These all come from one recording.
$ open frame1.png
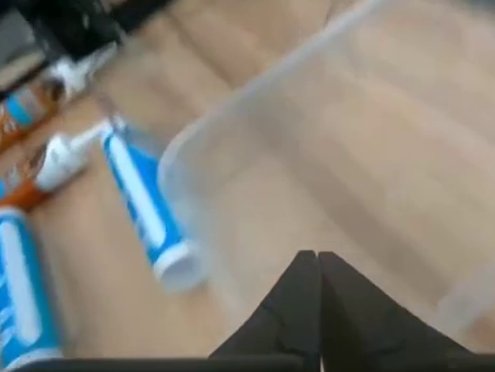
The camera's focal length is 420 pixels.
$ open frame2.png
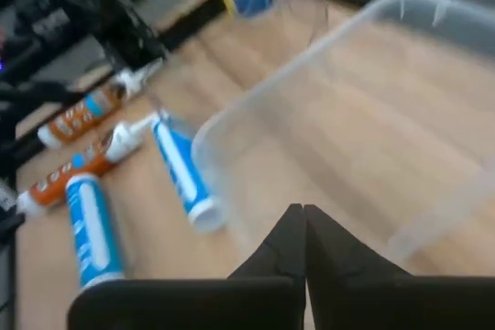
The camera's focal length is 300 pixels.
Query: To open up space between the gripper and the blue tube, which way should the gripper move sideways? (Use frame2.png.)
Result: right
